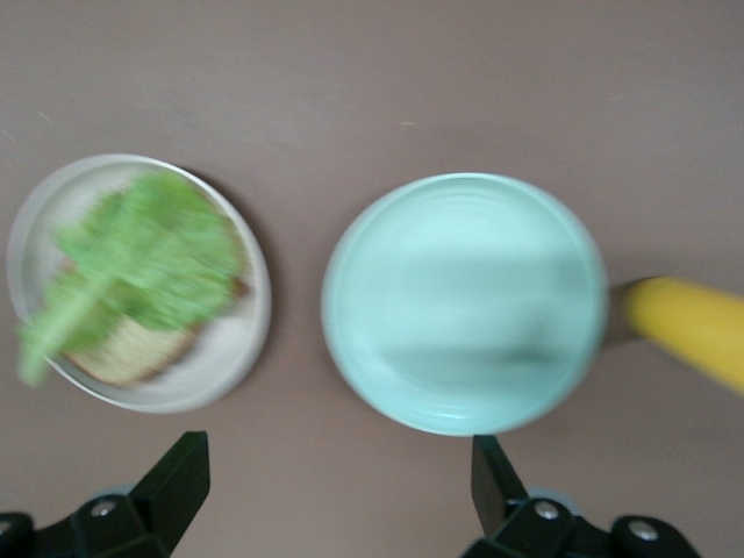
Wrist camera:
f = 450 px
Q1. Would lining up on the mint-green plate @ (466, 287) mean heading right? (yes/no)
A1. Yes

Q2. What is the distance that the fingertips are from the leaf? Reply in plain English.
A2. Estimated at 0.224 metres.

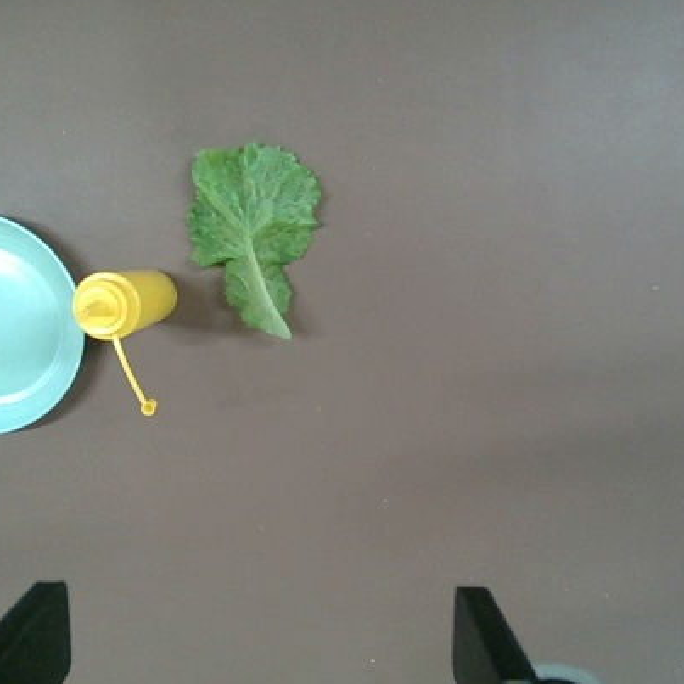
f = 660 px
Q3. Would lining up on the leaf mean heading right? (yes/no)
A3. No

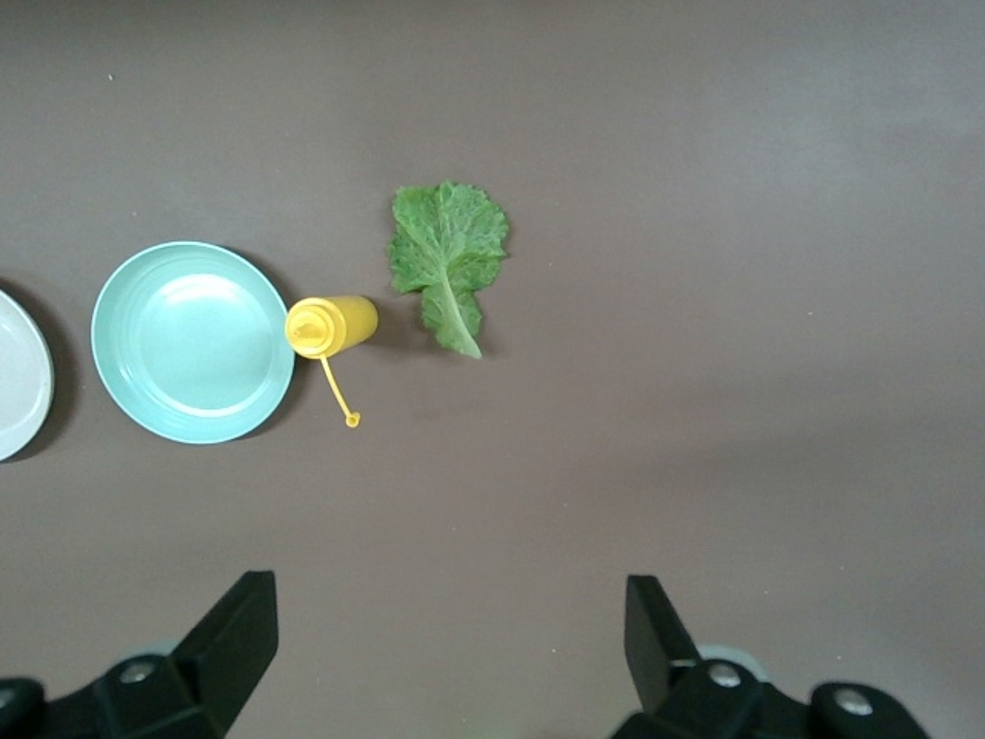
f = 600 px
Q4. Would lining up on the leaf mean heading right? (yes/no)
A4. No

